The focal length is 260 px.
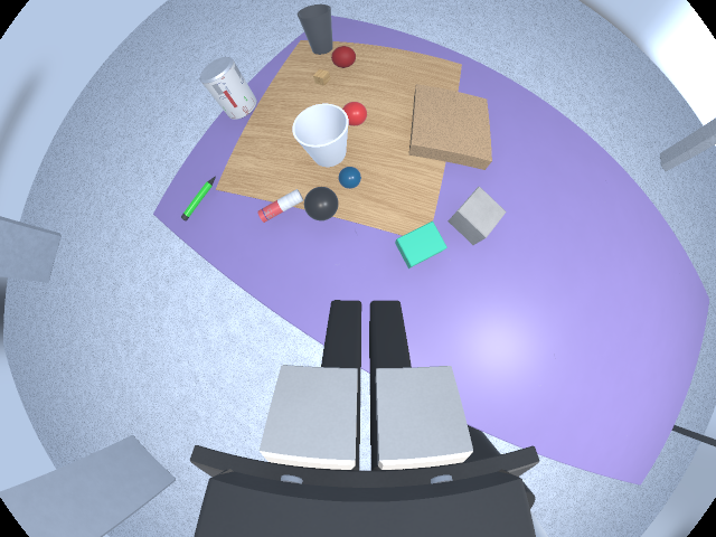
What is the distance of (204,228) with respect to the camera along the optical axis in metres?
0.403

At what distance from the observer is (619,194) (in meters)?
0.358

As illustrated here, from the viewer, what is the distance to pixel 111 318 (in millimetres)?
1077

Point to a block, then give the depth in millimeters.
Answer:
[420, 244], 344 millimeters

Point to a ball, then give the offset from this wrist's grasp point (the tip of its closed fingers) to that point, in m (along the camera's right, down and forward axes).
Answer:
(321,204), offset (-0.052, -0.108, 0.224)

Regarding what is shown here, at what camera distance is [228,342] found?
1.013m

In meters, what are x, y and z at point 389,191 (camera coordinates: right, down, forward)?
(0.048, -0.116, 0.386)

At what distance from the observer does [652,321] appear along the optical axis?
0.319 metres

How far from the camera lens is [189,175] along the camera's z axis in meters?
0.420

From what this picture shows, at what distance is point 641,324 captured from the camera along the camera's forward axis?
322 mm

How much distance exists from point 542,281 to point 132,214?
72.43 inches

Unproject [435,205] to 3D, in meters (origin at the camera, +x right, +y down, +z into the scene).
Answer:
(0.117, -0.095, 0.379)

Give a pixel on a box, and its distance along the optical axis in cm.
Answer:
[451, 128], 35.8 cm

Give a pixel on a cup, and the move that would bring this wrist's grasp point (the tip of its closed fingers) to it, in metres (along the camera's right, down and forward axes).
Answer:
(322,131), offset (-0.059, -0.241, 0.262)

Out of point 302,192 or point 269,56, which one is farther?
point 269,56

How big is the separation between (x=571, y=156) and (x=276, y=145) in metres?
0.570

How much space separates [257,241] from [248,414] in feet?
3.124

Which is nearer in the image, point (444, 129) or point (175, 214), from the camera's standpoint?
point (444, 129)

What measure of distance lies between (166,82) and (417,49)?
203.9 cm

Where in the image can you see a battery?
(280, 206)

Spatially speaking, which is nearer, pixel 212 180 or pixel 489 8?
pixel 212 180

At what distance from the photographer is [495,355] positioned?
0.348 m
